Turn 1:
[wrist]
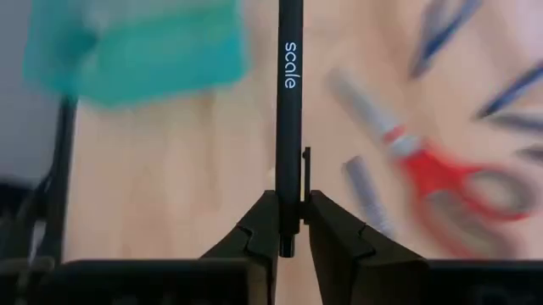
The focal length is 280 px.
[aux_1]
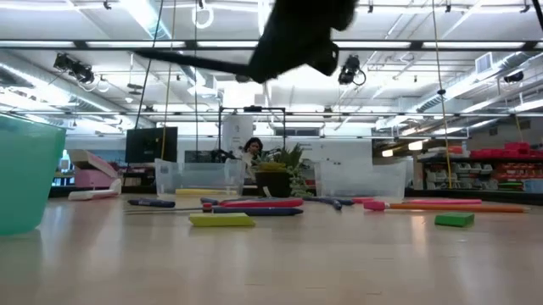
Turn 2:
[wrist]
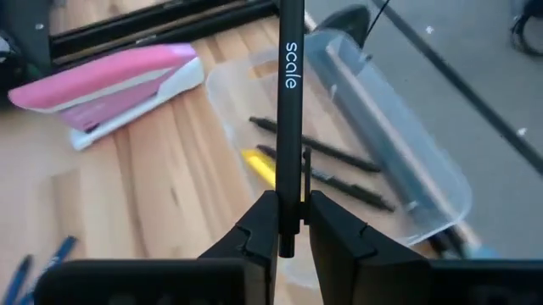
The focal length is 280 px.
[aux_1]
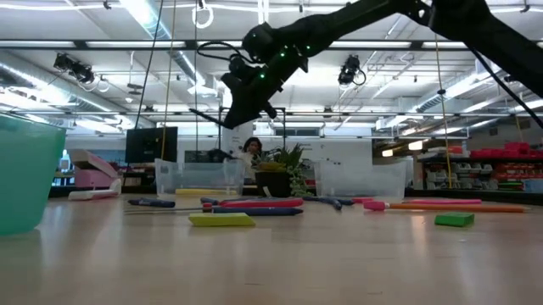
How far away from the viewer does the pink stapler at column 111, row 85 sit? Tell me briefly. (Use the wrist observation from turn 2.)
Maybe 27.3 cm.

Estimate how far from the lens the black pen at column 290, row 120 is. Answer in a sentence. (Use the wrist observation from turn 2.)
It's roughly 10.2 cm from the lens.

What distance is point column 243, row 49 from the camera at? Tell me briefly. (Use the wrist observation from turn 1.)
Close to 26.6 cm.

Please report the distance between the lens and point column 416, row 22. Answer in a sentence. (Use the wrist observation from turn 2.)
It's roughly 159.1 cm from the lens.

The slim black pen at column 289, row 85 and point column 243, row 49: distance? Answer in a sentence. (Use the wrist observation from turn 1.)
It comes to 18.3 cm.

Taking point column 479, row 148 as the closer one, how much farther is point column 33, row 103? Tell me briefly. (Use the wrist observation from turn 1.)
About 7.0 cm.

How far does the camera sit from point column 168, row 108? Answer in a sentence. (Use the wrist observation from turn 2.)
I'd say 32.6 cm.

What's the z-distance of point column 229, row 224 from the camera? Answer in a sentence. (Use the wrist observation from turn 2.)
The depth is 26.1 cm.

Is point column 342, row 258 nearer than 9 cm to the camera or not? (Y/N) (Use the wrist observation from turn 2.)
Y

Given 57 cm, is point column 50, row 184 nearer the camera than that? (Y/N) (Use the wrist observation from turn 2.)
Y

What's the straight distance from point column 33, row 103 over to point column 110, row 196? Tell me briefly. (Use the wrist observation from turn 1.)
Best guess: 14.0 cm.

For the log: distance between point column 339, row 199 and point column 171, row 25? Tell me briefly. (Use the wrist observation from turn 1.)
About 23.9 cm.

